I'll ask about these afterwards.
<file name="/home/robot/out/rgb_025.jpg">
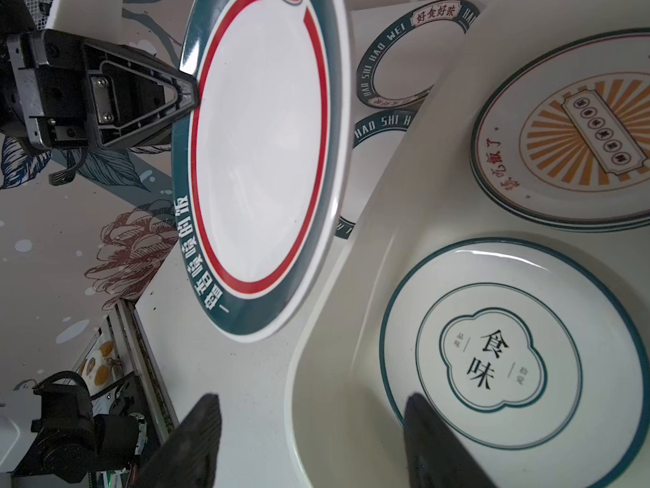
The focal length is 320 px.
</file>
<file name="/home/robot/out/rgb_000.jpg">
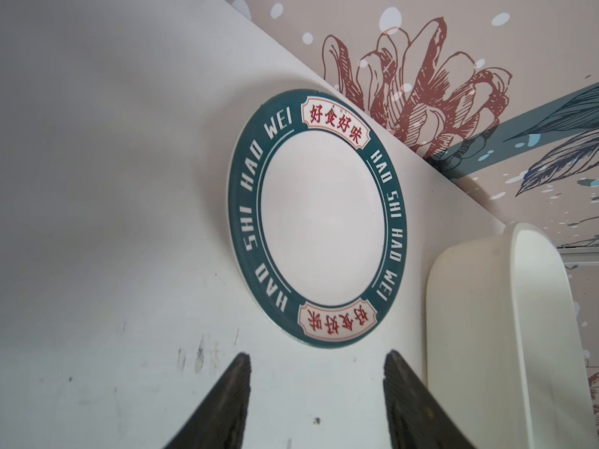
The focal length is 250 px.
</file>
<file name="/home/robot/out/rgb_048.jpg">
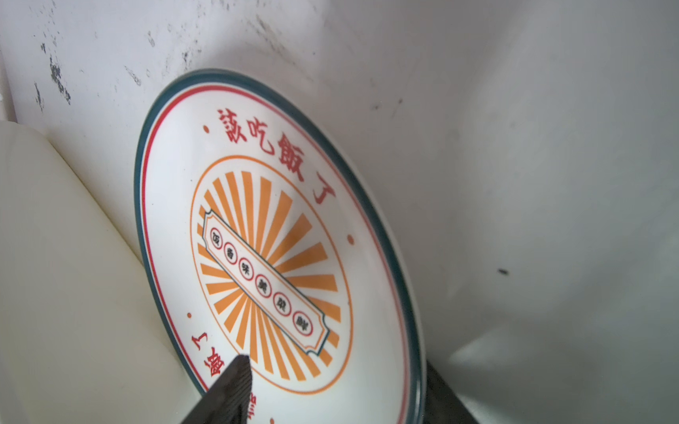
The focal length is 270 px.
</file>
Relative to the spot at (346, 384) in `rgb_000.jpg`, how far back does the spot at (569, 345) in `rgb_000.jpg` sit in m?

0.168 m.

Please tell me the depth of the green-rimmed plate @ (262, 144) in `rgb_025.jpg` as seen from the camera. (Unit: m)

0.160 m.

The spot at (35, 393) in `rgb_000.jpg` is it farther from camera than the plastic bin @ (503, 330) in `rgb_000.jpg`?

No.

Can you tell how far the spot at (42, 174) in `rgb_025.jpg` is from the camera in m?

0.527 m.

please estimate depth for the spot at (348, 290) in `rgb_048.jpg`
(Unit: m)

0.090 m.

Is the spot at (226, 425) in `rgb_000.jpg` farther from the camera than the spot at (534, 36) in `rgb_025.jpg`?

No.

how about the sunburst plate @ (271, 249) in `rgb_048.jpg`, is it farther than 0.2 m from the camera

No.

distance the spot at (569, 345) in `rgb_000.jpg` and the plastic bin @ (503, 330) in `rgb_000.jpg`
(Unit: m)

0.319 m.

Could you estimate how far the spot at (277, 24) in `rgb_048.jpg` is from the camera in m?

0.097 m.

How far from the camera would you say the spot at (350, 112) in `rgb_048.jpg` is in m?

0.089 m.

